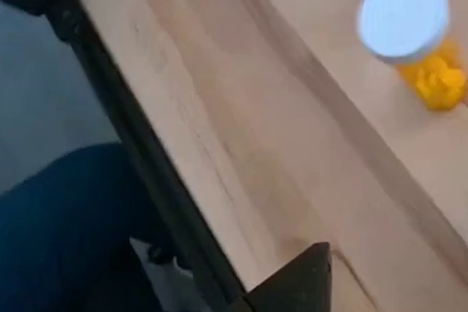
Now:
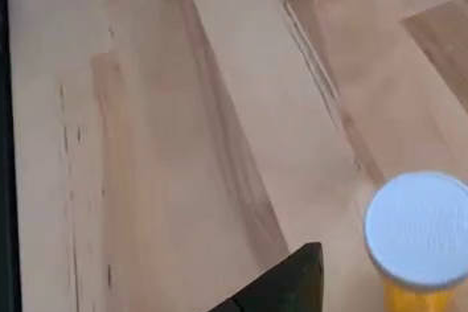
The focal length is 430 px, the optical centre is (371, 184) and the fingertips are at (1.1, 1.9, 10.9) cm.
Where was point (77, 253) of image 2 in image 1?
[203, 143]
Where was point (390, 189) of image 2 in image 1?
out of view
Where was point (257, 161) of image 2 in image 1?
[293, 26]
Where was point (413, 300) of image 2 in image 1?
[434, 85]
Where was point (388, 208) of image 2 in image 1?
[377, 8]
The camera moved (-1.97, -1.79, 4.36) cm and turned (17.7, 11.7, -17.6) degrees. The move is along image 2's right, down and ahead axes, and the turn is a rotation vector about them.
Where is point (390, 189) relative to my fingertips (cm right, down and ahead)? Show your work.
Match in image 1: out of view, so can't triangulate
Depth by eye ≈ 9.6 cm
Right of the camera = (x - centre x) × depth / focal length = (390 - 371) × 9.6 / 430 = 0.4 cm
Down from the camera = (y - centre y) × depth / focal length = (189 - 184) × 9.6 / 430 = 0.1 cm
Offset = (right, down, depth) - fingertips = (0.4, 0.1, 9.6) - (1.1, 1.9, 10.9) = (-0.7, -1.8, -1.3) cm
Is that point where the fingertips would close? no
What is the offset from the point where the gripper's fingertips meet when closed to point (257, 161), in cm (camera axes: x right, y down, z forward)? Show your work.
Match in image 1: (293, 26)
Lens distortion: small
With the camera's turn undone = (293, 26) rotated by (-17.7, -11.7, 17.6) degrees = (239, 131)
Disparity in y = 131 - 161 = -30 px
Pixels from centre = 131 - 184 = -53 px
Depth = (focal length × move down - pixels from centre × move ahead) / disparity = (430 × (-1.79) - (-53) × 4.36) / (-30) = (-769.7 - (-231.08)) / (-30) = -538.62 / (-30) = 18.0 cm
Right of the camera = (x - centre x) × depth / focal length = (257 - 371) × 18.0 / 430 = -4.8 cm
Down from the camera = (y - centre y) × depth / focal length = (161 - 184) × 18.0 / 430 = -1.0 cm
Offset = (right, down, depth) - fingertips = (-4.8, -1.0, 18.0) - (1.1, 1.9, 10.9) = (-5.9, -2.9, 7.1) cm
Is that point where the fingertips would close? no
